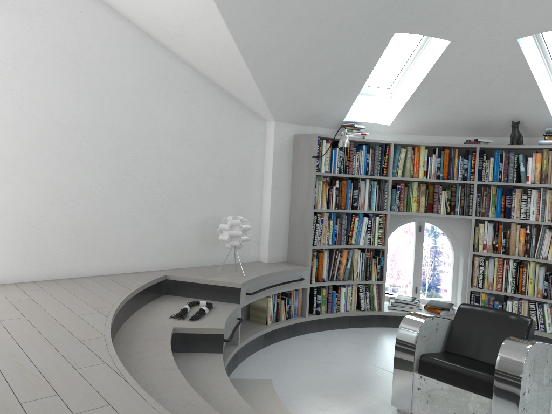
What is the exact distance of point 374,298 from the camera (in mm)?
5291

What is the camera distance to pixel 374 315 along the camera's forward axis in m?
5.25

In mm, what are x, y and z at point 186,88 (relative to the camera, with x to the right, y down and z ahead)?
(-824, -955, 4388)

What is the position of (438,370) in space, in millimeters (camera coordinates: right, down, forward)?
(1060, 1157, 3115)

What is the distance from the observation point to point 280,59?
4072 mm

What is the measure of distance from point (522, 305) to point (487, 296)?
13.3 inches

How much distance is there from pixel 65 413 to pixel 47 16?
3.00 meters

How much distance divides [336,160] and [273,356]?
6.77 ft

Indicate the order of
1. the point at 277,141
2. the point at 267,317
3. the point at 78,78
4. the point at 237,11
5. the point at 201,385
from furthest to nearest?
the point at 277,141 → the point at 267,317 → the point at 78,78 → the point at 237,11 → the point at 201,385

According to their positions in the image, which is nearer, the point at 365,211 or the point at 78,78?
the point at 78,78

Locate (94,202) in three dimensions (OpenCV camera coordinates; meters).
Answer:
(-1.48, 0.08, 3.90)

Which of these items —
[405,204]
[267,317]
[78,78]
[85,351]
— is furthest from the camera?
[405,204]

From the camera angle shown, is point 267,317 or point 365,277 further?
point 365,277

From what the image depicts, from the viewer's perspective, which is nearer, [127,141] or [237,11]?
[237,11]

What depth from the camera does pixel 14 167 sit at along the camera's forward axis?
11.5 ft

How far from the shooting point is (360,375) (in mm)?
3912

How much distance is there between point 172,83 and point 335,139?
5.91 ft

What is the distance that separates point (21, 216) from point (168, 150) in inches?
51.8

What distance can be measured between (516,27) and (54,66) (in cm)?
383

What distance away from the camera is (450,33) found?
14.1 ft

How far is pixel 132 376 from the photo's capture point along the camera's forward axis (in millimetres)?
2444

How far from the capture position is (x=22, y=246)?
357 centimetres

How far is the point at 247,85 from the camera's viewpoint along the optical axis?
4361 millimetres
